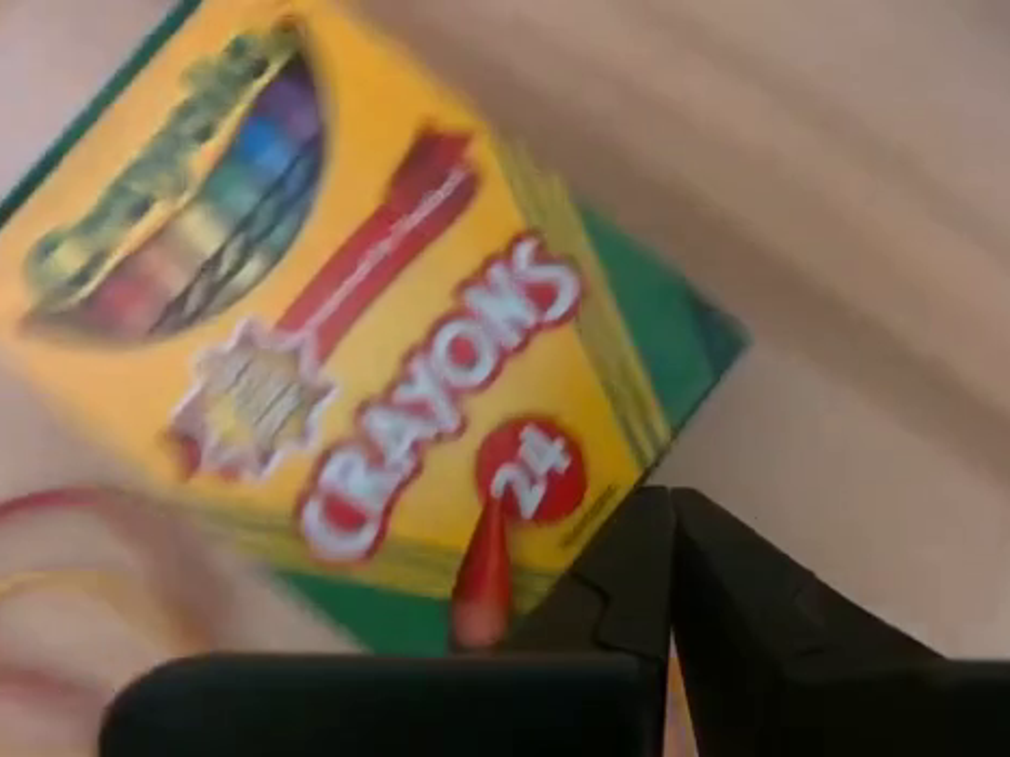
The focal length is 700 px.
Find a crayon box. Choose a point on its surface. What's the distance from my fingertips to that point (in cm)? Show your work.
Where the fingertips would meet: pixel (679, 514), depth ≈ 10.9 cm
Crayon box: pixel (286, 273), depth ≈ 9.9 cm
Ahead = object depth - fingertip depth = 9.9 - 10.9 = -1.0 cm
Right of the fingertips ≈ -5.7 cm
Down from the fingertips ≈ -3.6 cm
Straight-line distance = sqrt(ahead^2 + right^2 + down^2) = sqrt((-1.0)^2 + (-5.7)^2 + (-3.6)^2) = 6.8 cm
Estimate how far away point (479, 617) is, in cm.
9.9
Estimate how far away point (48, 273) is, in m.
0.097
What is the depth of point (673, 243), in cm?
13.2
